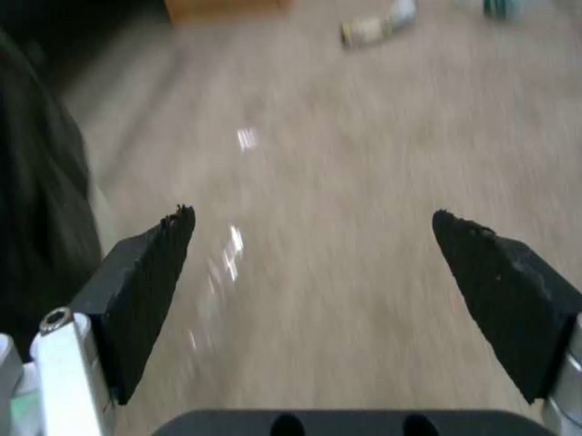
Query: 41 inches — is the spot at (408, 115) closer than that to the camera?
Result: yes
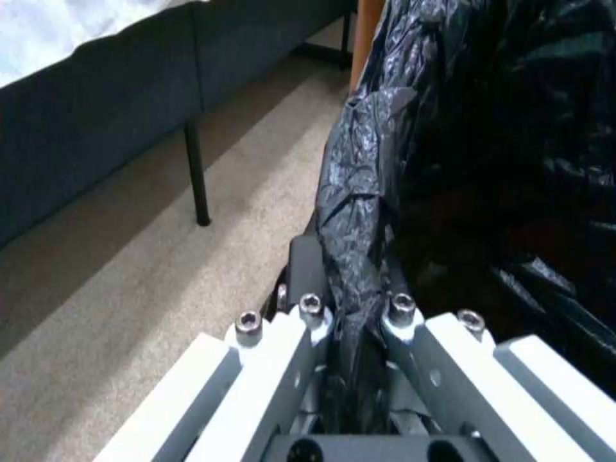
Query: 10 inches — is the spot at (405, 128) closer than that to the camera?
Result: yes
